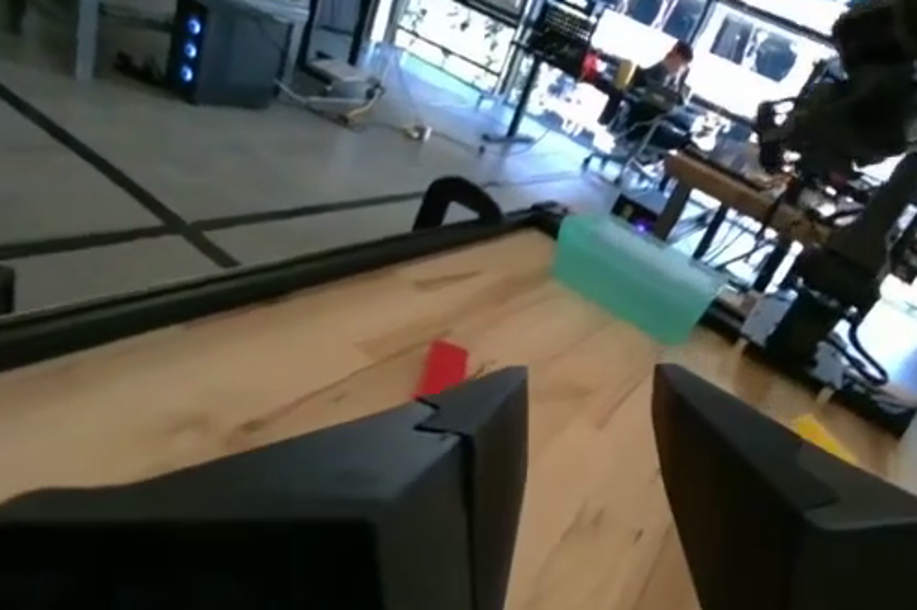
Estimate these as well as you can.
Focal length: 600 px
Could you work out how far sideways the hand needs to shift to line up with the red block at x=452, y=353? Report lengths in cm. No need to be exact. Positive means left.

7

depth of the red block at x=452, y=353
Report lengths in cm. No need to be exact.

46

